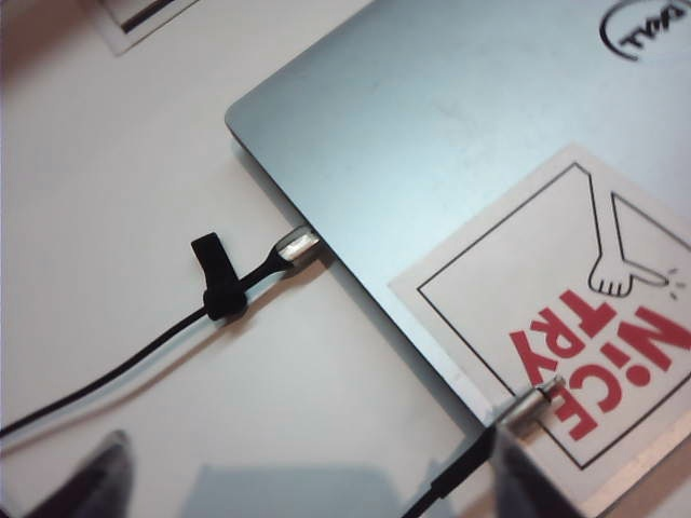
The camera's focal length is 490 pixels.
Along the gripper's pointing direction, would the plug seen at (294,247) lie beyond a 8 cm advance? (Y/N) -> Y
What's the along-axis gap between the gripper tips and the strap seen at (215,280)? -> About 12.4 cm, forward only.
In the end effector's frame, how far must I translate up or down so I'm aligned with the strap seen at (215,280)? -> Shift 3.6 cm down.
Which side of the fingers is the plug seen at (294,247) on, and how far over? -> About 1.8 cm left.
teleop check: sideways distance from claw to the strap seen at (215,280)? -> 5.5 cm left, approximately.
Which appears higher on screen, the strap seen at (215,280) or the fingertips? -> In the photo, the strap seen at (215,280) appears higher than the fingertips.
